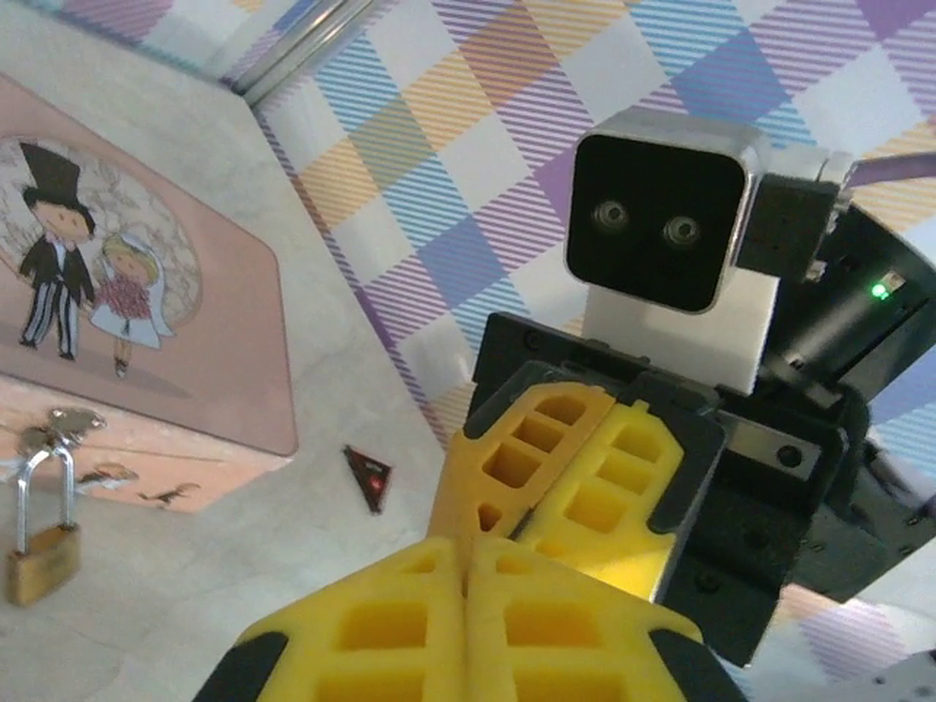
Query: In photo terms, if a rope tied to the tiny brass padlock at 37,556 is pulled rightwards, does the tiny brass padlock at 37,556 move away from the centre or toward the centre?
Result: Toward the centre.
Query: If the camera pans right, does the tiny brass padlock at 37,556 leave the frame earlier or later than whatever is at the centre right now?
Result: Earlier.
